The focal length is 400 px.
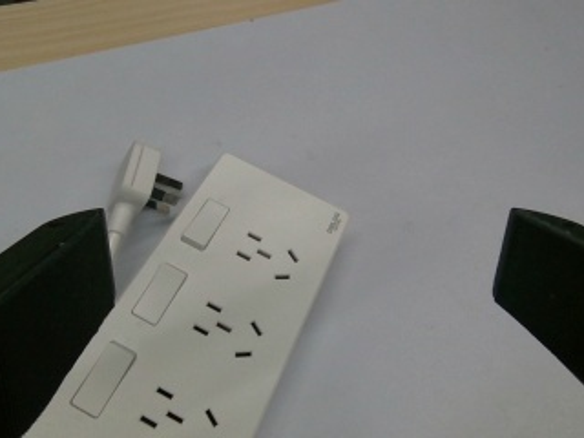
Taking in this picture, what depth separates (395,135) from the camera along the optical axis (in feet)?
0.99

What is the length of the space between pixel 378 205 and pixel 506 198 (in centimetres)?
10.0

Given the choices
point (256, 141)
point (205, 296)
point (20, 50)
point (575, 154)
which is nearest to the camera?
point (205, 296)

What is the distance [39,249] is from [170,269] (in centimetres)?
13.0

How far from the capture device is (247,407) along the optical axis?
0.18 meters

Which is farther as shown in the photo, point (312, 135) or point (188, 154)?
point (312, 135)

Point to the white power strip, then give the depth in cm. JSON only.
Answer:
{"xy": [214, 320], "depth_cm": 19.2}

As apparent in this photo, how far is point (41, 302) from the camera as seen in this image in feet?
0.21

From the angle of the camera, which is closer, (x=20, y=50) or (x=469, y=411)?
(x=469, y=411)

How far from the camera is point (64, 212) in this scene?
22.7cm

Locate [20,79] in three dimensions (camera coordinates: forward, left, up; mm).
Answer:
(264, 187, 96)

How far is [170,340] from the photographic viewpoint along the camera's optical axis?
183 millimetres

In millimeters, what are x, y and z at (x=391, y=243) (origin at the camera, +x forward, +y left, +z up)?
(256, -63, -16)

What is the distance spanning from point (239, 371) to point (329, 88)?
223 mm

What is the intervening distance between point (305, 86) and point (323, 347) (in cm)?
19.6

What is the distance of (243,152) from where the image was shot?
0.27 meters

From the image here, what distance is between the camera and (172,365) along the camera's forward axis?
0.18 meters

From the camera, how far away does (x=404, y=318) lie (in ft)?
0.77
